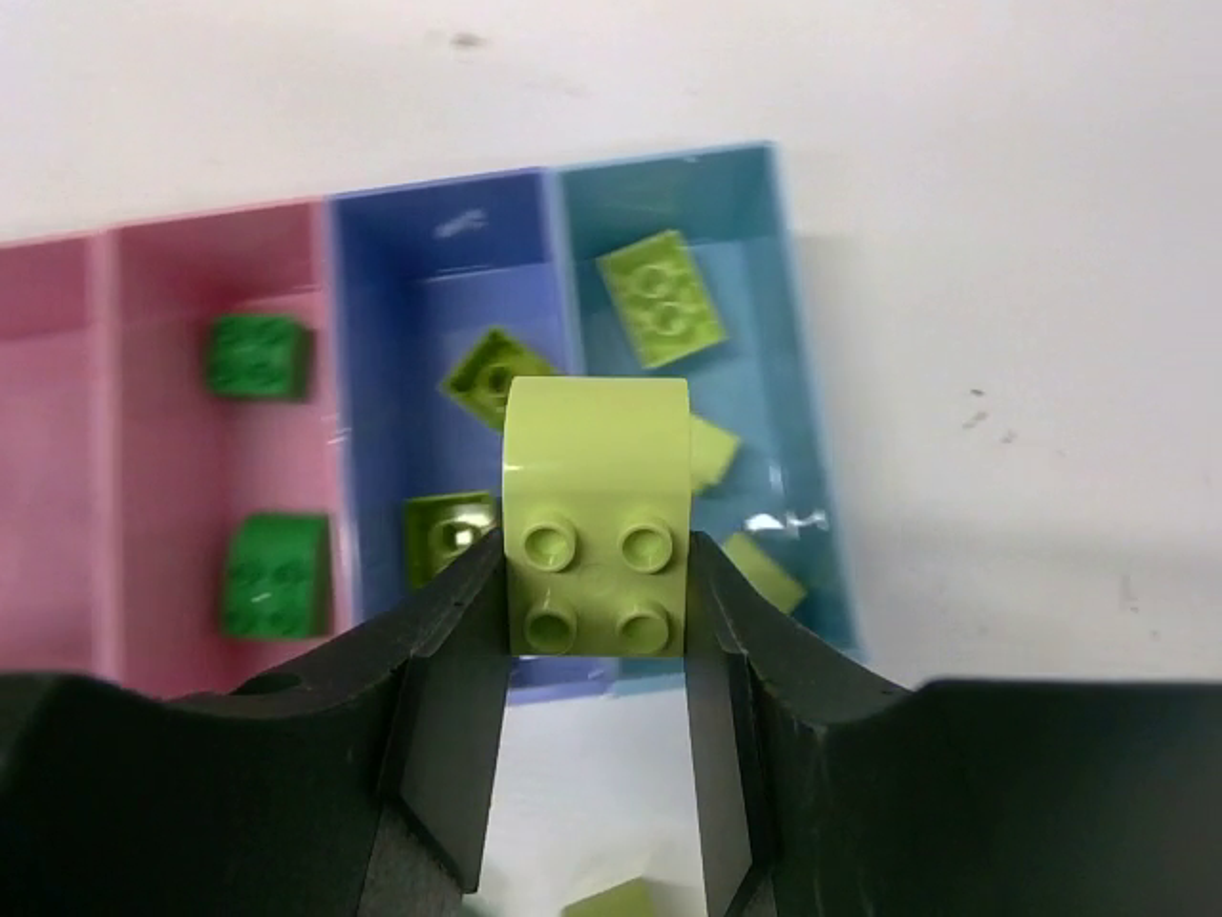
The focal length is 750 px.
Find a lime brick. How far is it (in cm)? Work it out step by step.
Location: (669, 314)
Edges: (638, 243), (685, 356)
Apparent span = sqrt((685 - 638)^2 + (356 - 243)^2) = 122 px
Real span: about 4.7 cm
Depth = focal length * real span / apparent span = 750 * 4.7 / 122 = 28.9 cm
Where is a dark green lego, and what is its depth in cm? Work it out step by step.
Location: (277, 572)
Edges: (274, 639), (279, 513)
Apparent span = sqrt((279 - 274)^2 + (639 - 513)^2) = 126 px
Real span: about 4.7 cm
Depth = focal length * real span / apparent span = 750 * 4.7 / 126 = 28.0 cm
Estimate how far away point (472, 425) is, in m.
0.299
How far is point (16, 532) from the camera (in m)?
0.297
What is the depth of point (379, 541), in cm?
24.7
